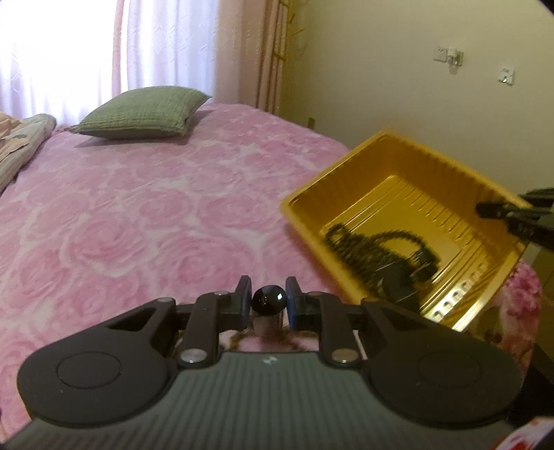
**Quick one: the surface at column 422, row 304 nearer the lens than the surface at column 434, row 132?
[A] No
[B] Yes**
B

**How far does the bedspread seen at column 139, row 222 lie from the point of view of this shot?
[A] 14 inches
[B] 30 inches**
A

**Is it the case that the surface at column 203, row 162 is closer to the camera than the surface at column 195, row 237?
[A] No
[B] Yes**
A

**dist the surface at column 315, row 152 to the bedspread seen at column 139, row 222?
[A] 18 inches
[B] 27 inches**
A

**Of the surface at column 206, row 288 and the surface at column 315, row 152, is the latter farther from the camera?
[A] No
[B] Yes**
B

**Checking: how far is the surface at column 337, row 271 from my camera right now?
[A] 6 inches
[B] 10 inches**
B

